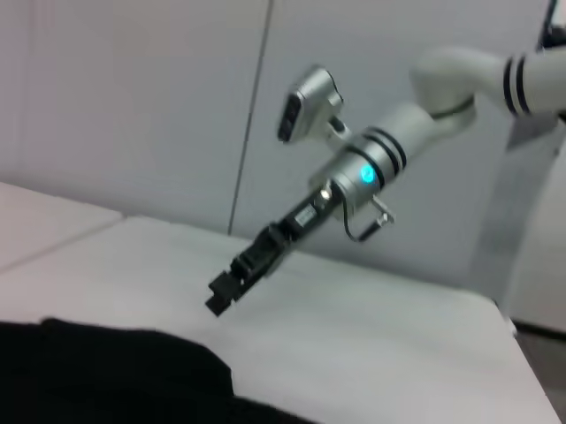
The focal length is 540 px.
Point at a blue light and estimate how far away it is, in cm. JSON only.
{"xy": [366, 172], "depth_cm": 50.7}
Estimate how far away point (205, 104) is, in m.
0.88
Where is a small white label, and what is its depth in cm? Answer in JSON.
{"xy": [307, 214], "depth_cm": 48.6}
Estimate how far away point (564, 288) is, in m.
2.12
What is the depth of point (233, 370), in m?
0.48
